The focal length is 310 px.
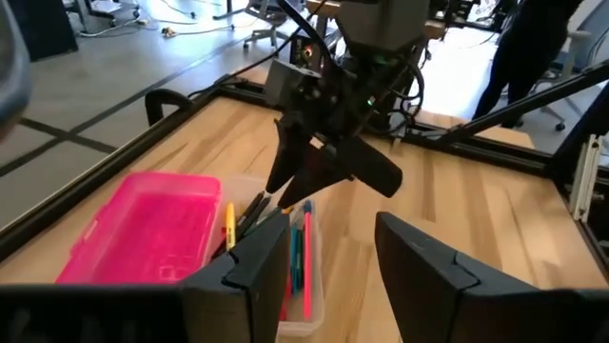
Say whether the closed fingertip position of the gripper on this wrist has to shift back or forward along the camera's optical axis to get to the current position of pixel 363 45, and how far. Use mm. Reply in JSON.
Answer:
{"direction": "forward", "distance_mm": 126}

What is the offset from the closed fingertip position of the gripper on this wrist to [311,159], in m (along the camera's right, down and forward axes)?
(-0.005, -0.034, 0.185)

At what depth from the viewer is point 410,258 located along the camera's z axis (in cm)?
7.8

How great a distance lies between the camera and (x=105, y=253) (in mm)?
359

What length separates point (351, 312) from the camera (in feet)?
1.14

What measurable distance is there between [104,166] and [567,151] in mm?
805

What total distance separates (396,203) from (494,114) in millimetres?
270

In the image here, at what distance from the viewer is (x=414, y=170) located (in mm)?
575

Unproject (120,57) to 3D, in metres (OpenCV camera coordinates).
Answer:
(-1.736, -1.092, 2.845)

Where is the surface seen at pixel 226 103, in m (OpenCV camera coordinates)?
(-0.178, -0.160, 0.688)

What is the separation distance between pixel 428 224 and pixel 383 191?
0.24 m

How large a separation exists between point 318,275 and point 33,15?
132.43 inches

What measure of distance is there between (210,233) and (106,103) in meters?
2.35

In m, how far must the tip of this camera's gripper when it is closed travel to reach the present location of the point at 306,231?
0.30

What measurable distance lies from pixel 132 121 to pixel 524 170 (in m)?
2.20

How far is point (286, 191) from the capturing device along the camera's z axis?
0.31 m

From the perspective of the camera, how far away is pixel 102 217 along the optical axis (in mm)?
373

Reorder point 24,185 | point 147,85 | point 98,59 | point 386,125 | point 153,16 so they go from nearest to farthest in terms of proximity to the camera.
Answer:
point 386,125
point 24,185
point 147,85
point 98,59
point 153,16

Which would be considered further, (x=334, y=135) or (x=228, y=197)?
(x=228, y=197)

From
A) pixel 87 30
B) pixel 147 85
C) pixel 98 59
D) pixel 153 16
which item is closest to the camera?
pixel 147 85

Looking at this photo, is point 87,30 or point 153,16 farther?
point 153,16

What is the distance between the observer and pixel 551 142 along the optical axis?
2547 millimetres

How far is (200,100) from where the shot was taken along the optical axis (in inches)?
25.66

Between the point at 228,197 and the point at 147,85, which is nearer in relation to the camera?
the point at 228,197

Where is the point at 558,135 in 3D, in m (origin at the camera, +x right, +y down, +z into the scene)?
(2.187, -0.339, 2.648)

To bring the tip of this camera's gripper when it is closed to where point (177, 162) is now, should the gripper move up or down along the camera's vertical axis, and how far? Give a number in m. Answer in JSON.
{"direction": "up", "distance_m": 0.040}

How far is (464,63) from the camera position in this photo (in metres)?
3.23
